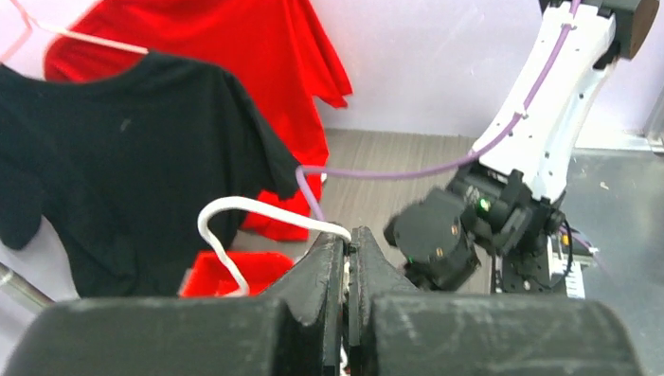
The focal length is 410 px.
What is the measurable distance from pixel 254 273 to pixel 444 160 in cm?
44.2

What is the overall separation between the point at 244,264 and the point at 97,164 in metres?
0.266

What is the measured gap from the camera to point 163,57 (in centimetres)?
50.6

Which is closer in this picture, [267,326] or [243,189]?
[267,326]

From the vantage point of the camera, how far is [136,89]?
1.729ft

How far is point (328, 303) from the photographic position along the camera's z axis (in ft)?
0.253

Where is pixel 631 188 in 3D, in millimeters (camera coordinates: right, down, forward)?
(541, 0, 709)

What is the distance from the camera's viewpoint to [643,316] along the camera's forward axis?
0.562 metres

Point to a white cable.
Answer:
(236, 203)

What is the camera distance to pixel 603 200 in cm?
70.2

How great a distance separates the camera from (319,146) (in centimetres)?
85.8

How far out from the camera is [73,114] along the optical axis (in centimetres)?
54.7

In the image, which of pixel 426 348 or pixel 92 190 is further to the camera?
pixel 92 190

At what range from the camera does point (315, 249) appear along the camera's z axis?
0.116 meters

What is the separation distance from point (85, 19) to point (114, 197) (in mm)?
264

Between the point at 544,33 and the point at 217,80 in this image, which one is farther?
the point at 217,80

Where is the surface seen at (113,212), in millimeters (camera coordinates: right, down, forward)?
(-354, 40, 677)

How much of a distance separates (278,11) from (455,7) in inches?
12.41
